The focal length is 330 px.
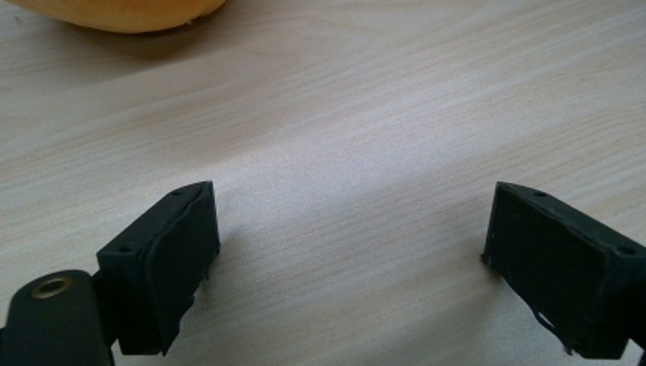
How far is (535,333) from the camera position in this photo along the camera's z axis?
0.305 feet

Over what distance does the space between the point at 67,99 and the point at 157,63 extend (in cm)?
3.8

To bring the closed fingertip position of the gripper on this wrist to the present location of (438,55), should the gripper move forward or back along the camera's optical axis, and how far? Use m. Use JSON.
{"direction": "forward", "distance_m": 0.028}

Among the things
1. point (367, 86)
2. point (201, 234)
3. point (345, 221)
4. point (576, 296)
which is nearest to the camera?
point (576, 296)

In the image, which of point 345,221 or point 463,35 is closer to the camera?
point 345,221

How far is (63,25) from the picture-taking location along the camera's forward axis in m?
0.15

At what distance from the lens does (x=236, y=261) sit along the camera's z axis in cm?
10.3

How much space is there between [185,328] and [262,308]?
23 mm

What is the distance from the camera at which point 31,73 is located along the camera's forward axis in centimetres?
13.9

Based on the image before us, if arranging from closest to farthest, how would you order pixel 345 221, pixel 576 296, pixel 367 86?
pixel 576 296
pixel 345 221
pixel 367 86

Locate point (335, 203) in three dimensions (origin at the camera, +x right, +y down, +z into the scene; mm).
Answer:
(4, 7, 111)

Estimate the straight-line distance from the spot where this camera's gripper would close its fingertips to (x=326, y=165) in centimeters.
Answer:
1.7

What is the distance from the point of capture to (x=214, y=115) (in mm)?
128

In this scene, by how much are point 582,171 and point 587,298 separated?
0.243ft

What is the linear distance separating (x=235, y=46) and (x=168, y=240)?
105 mm

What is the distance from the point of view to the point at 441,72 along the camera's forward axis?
0.450 feet

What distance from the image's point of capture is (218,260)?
0.10 m

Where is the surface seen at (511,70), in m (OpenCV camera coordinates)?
(0.079, -0.047, 0.137)

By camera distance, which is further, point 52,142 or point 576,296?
point 52,142

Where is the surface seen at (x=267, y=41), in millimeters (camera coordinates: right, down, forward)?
(-25, -63, 146)

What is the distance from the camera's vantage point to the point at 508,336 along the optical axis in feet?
0.30

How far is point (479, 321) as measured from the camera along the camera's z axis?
0.10m

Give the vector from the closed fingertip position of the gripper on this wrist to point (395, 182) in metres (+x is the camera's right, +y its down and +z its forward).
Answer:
(0.015, -0.008, 0.001)

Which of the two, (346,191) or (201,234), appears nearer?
(201,234)

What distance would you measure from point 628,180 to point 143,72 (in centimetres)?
18.9

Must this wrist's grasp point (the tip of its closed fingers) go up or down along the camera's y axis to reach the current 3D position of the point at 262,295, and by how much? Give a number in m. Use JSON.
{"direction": "down", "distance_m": 0.026}

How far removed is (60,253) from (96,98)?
0.06 metres
